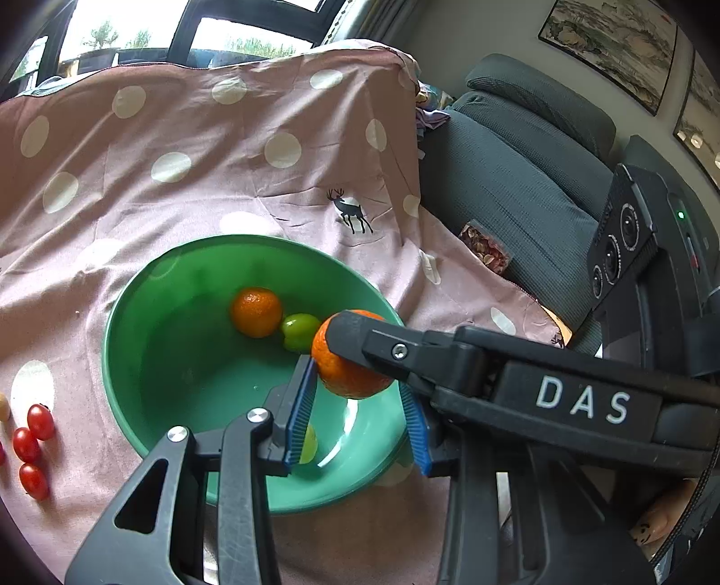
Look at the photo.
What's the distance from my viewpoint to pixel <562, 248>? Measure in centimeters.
Roughly 51.6 cm
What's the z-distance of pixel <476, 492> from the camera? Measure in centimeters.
Roughly 4.7 cm
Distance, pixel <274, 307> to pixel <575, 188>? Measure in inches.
Roughly 33.0 in
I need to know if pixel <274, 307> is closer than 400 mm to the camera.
Yep
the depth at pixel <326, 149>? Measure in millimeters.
Roughly 453 mm
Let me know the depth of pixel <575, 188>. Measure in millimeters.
Roughly 575 mm
